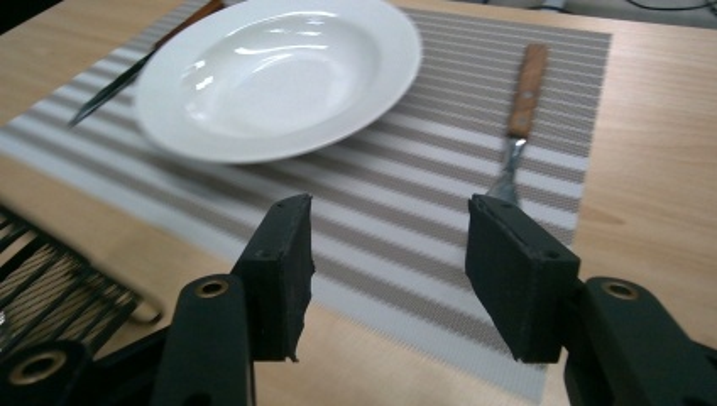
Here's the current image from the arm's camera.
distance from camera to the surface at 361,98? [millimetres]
252mm
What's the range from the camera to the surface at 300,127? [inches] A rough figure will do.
10in
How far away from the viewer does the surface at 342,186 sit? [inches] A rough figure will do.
9in
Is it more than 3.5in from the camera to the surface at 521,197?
yep
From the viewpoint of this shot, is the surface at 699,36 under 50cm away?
yep
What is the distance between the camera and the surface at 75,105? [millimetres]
331mm
